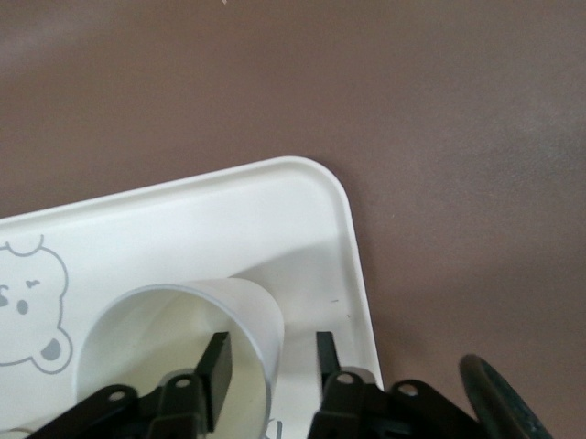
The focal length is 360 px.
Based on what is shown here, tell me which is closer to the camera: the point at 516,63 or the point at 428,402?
the point at 428,402

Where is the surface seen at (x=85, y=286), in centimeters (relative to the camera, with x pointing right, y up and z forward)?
(-13.5, -4.2, 22.6)

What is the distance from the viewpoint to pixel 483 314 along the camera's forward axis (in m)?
0.191

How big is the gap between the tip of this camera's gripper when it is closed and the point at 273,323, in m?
0.016

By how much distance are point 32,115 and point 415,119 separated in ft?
0.807

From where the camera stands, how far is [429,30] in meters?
0.197

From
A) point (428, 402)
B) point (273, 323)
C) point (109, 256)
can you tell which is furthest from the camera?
point (109, 256)

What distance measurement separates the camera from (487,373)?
0.137 metres

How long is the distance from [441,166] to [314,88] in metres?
0.085

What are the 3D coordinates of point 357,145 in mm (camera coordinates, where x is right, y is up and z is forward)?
(36, 43, 202)

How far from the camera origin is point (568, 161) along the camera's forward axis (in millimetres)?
185

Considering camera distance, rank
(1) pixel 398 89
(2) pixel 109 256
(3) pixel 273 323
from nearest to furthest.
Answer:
1. (3) pixel 273 323
2. (1) pixel 398 89
3. (2) pixel 109 256

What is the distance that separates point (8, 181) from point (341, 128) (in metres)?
0.225

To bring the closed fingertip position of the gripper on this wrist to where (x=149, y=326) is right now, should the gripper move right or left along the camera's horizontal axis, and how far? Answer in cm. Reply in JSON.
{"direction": "left", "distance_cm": 6.2}

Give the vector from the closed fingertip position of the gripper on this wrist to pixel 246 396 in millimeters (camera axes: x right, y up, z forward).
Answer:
(-14, -30, 16)

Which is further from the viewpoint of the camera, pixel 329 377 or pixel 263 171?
pixel 263 171

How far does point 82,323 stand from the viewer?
227mm

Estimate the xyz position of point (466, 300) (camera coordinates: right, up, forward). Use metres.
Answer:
(0.094, -0.044, 0.193)

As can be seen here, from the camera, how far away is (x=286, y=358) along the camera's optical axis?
0.205m

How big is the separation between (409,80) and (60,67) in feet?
0.731

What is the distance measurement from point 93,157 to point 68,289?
87 mm

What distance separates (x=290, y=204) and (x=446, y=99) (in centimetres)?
10.4

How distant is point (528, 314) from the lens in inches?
7.39

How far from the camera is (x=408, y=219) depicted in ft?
0.649

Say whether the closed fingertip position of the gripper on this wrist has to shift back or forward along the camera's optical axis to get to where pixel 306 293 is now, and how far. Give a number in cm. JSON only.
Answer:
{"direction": "forward", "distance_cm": 3.9}

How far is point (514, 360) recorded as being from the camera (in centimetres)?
18.9
